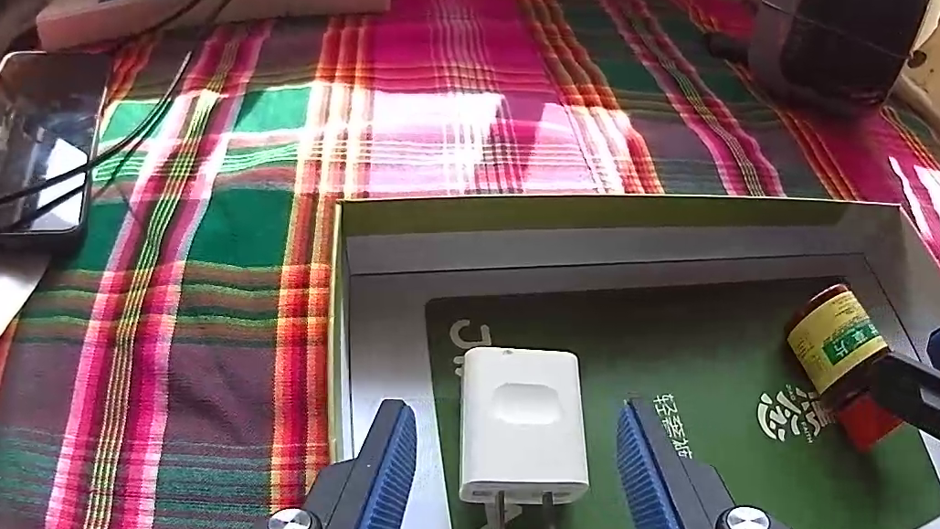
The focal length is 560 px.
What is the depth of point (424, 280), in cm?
19.1
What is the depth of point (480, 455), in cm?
13.5
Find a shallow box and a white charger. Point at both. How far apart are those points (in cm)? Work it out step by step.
Shallow box: pixel (604, 234), depth ≈ 19.5 cm
White charger: pixel (524, 426), depth ≈ 14.3 cm
Offset in the image plane ≈ 6.0 cm
Depth offset = 19.5 − 14.3 = 5.2 cm
Total distance = √(offset in the image plane² + depth offset²) = √(6.0² + 5.2²) = 7.9 cm
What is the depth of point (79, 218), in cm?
17.5
